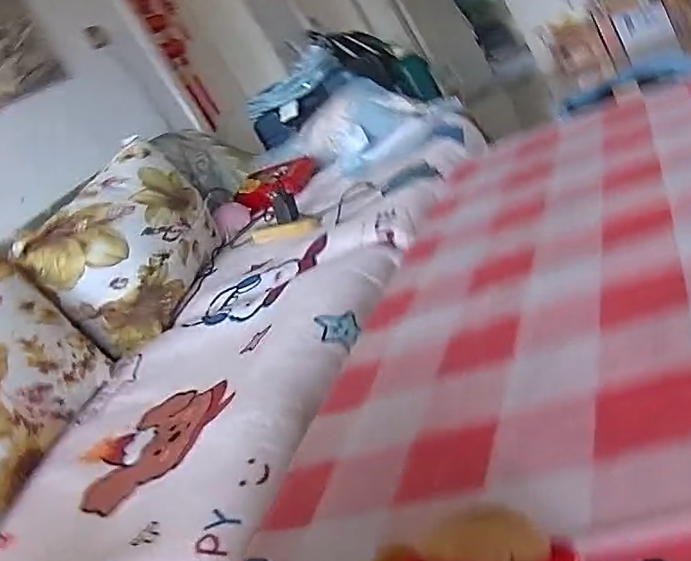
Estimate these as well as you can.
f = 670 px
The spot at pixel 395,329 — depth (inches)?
19.9 in
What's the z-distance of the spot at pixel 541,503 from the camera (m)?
0.264 m
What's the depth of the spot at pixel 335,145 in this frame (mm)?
1751 mm
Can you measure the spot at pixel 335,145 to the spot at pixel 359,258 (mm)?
797 mm
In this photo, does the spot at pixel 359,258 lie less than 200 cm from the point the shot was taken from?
yes
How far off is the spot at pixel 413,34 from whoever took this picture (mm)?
4060 mm
